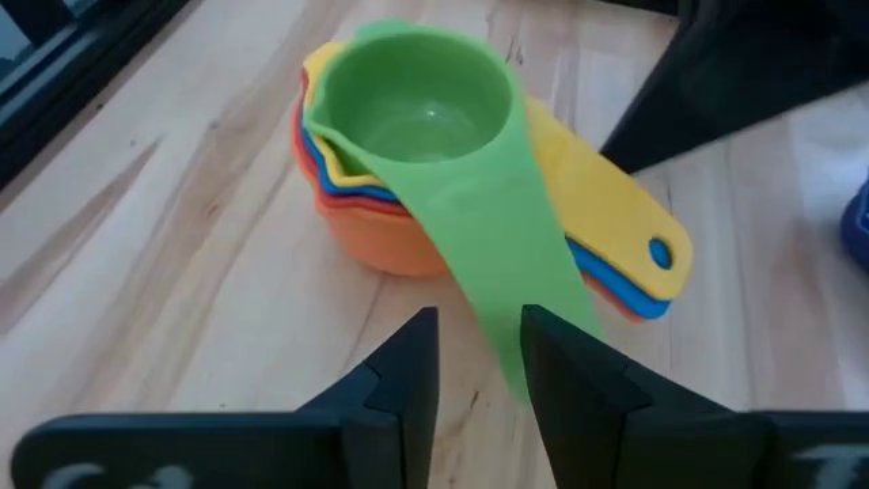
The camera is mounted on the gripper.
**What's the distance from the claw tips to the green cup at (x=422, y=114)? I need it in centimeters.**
8.4

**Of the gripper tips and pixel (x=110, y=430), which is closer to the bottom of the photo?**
pixel (x=110, y=430)

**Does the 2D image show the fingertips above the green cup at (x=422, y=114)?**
no

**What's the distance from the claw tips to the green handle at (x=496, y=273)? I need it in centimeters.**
1.5

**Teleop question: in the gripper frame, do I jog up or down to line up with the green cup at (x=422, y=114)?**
up

